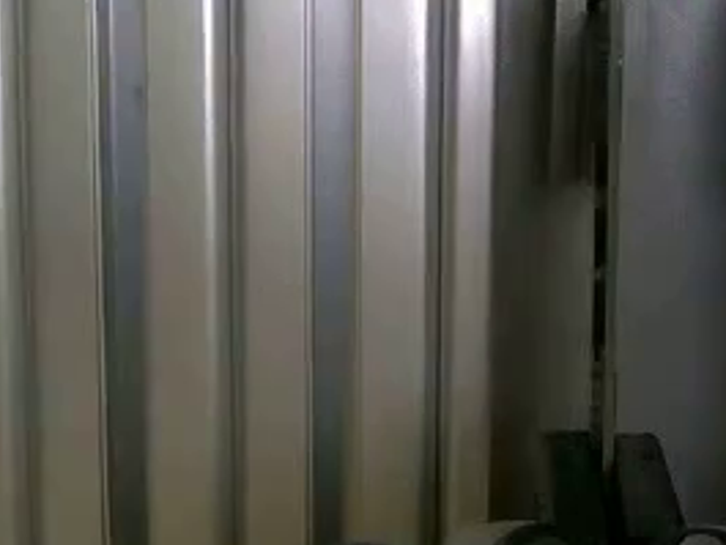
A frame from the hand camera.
Camera-to-spot at <647, 272> range? (in cm) -> ~19.4 centimetres
Between the spot at <373, 491> and the spot at <680, 110>, what's the distance? (in cm) -> ~9.3 centimetres
In this picture, how far from the camera is the spot at <417, 349>? (in cm) -> ~20.9 centimetres
Could you estimate how far the spot at <373, 491> is from the camera? (in cm) -> ~21.5 centimetres
Quick one: depth of the spot at <680, 110>? (in cm) -> ~18.8 centimetres
Find the depth of the spot at <346, 423>. (in cm) -> ~21.4 centimetres
Determine the distance from the spot at <647, 272> to the spot at <346, 423>. (in cm) -> ~6.5 centimetres
